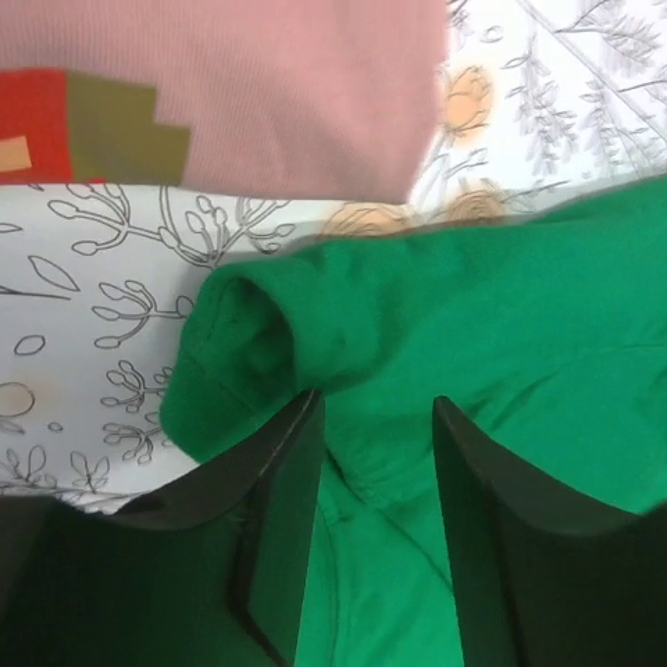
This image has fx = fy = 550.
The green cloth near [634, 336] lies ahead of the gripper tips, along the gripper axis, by 7.4 centimeters.
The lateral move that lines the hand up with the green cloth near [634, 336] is 11.5 centimeters right.
